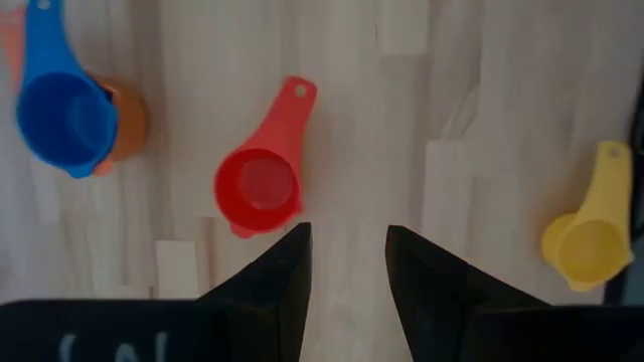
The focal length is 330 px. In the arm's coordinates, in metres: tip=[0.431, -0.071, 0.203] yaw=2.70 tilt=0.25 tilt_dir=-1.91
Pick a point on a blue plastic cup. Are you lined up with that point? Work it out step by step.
Blue plastic cup: pixel (61, 114)
Going straight down, the gripper lands at: (341, 182)
Offset right in the picture ≈ -0.247 m
Offset up in the picture ≈ 0.065 m
Picture right, in the arm's axes = (cos(yaw), sin(yaw)) = (cos(2.70), sin(2.70)) = (-0.904, 0.427)
Picture up, in the arm's axes = (-sin(yaw), cos(yaw)) = (-0.427, -0.904)
Move = offset right × picture right + offset up × picture up = -0.247 × (-0.904, 0.427) + 0.065 × (-0.427, -0.904) = (0.196, -0.164) m
New position = tip + move = (0.431, -0.071) + (0.196, -0.164) = (0.627, -0.235) m
Length of the move = √(0.196² + (-0.164)²) = 0.256 m
Lined up (within 0.02 m)? 0.256 ≥ 0.02, so no
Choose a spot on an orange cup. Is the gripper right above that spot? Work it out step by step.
Orange cup: pixel (127, 123)
Going straight down, the gripper lands at: (341, 182)
Offset right in the picture ≈ -0.183 m
Offset up in the picture ≈ 0.055 m
Picture right, in the arm's axes = (cos(yaw), sin(yaw)) = (cos(2.70), sin(2.70)) = (-0.904, 0.427)
Picture up, in the arm's axes = (-sin(yaw), cos(yaw)) = (-0.427, -0.904)
Move = offset right × picture right + offset up × picture up = -0.183 × (-0.904, 0.427) + 0.055 × (-0.427, -0.904) = (0.142, -0.128) m
New position = tip + move = (0.431, -0.071) + (0.142, -0.128) = (0.573, -0.199) m
Length of the move = √(0.142² + (-0.128)²) = 0.191 m
Lined up (within 0.02 m)? 0.191 ≥ 0.02, so no
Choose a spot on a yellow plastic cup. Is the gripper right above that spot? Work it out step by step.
Yellow plastic cup: pixel (591, 231)
Going straight down, the gripper lands at: (341, 182)
Offset right in the picture ≈ 0.241 m
Offset up in the picture ≈ -0.047 m
Picture right, in the arm's axes = (cos(yaw), sin(yaw)) = (cos(2.70), sin(2.70)) = (-0.904, 0.427)
Picture up, in the arm's axes = (-sin(yaw), cos(yaw)) = (-0.427, -0.904)
Move = offset right × picture right + offset up × picture up = 0.241 × (-0.904, 0.427) + (-0.047) × (-0.427, -0.904) = (-0.198, 0.145) m
New position = tip + move = (0.431, -0.071) + (-0.198, 0.145) = (0.233, 0.074) m
Length of the move = √((-0.198)² + 0.145²) = 0.245 m
Lined up (within 0.02 m)? 0.245 ≥ 0.02, so no
